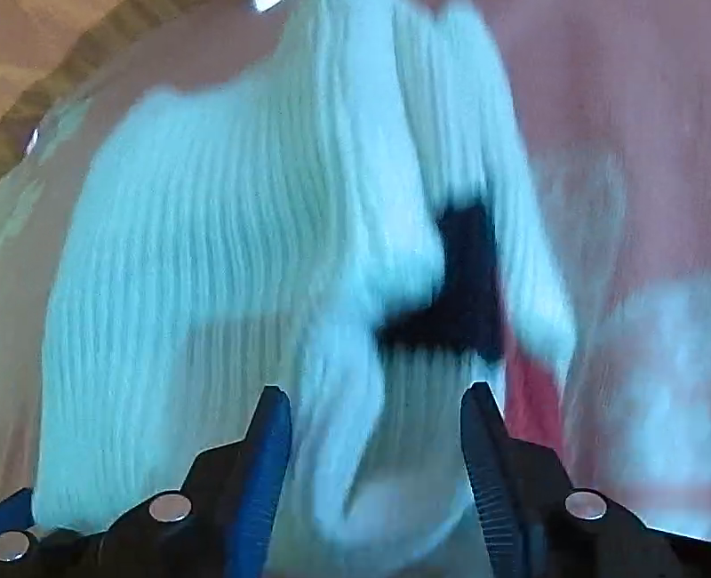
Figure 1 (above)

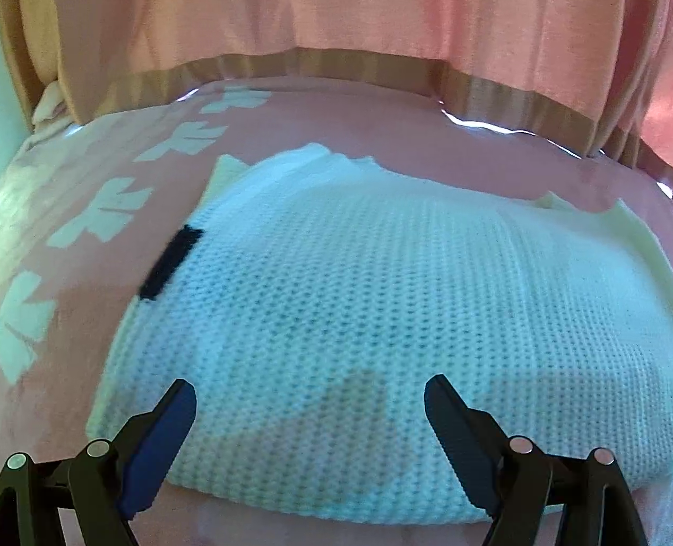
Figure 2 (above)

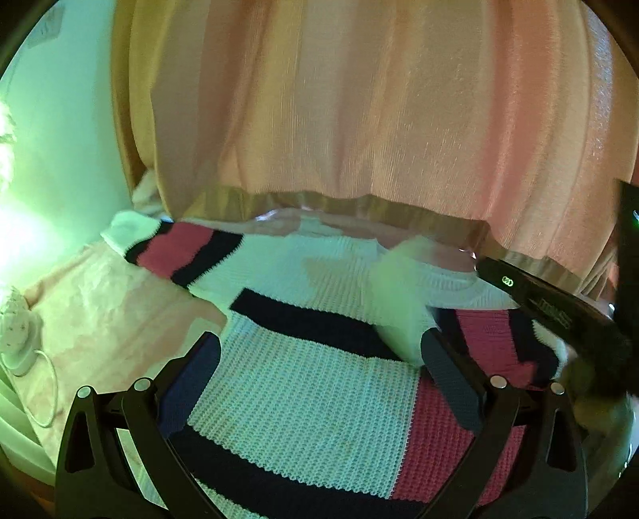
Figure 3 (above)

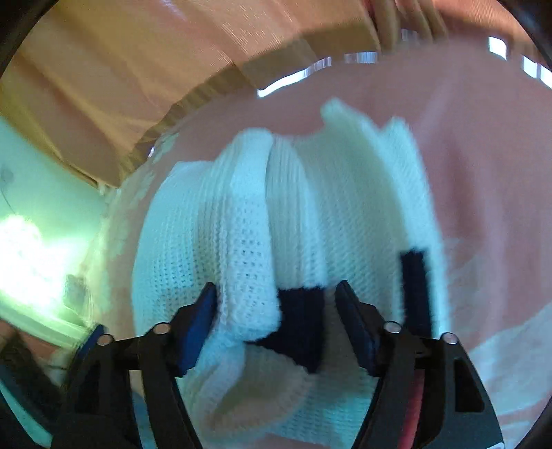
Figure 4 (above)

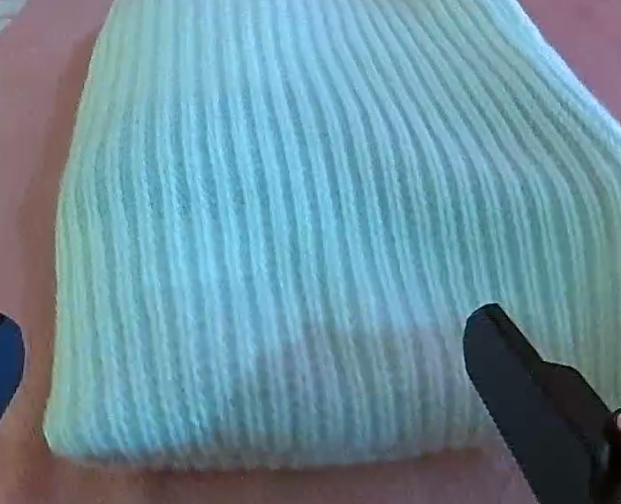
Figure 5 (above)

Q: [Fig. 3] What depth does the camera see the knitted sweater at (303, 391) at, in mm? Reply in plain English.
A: Around 217 millimetres.
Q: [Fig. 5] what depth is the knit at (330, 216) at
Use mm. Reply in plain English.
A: 160 millimetres or so.
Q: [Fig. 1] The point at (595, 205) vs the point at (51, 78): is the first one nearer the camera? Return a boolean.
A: true
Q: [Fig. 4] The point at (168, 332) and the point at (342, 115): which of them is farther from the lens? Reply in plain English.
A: Looks like the point at (342, 115).
